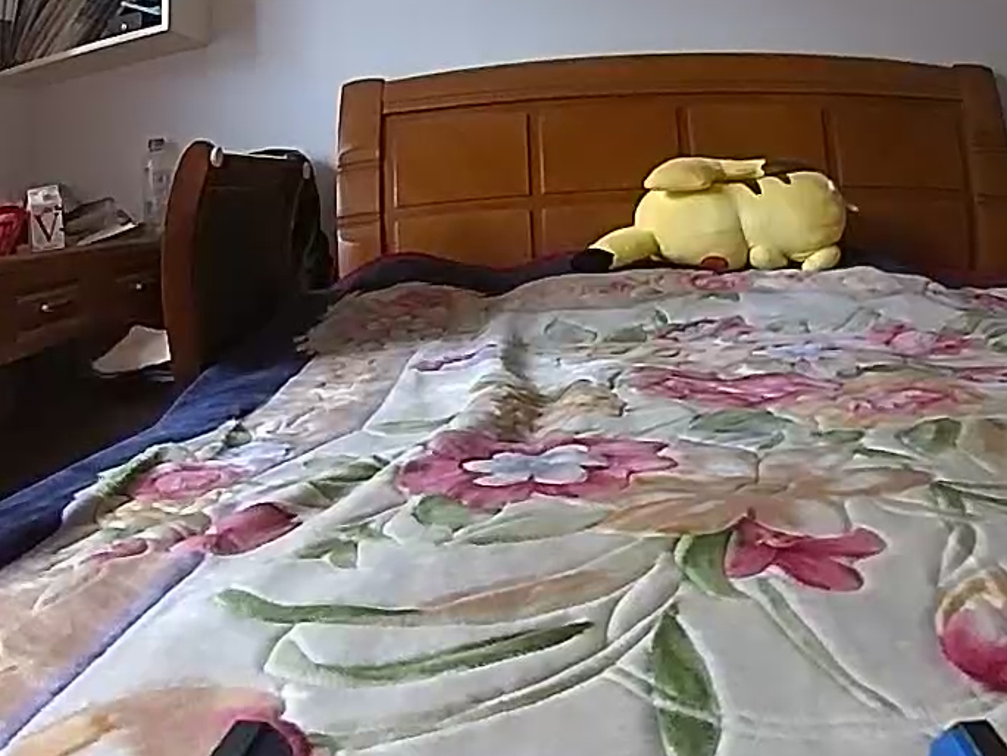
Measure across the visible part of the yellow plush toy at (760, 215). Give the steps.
True span ~ 37.6 cm
Edges: (635, 210), (845, 219)
Span in the image = sqrt((845 - 635)**2 + (219 - 210)**2) = 210 px
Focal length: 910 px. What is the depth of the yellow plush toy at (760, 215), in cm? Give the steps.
Depth = focal length * true span / span in the image = 910 * 37.6 / 210 = 162.9 cm
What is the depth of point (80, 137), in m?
1.75
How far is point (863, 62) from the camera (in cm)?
170.8
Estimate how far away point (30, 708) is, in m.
0.35
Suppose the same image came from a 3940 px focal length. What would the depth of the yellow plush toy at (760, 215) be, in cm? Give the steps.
Depth = focal length * true span / span in the image = 3940 * 37.6 / 210 = 705.4 cm
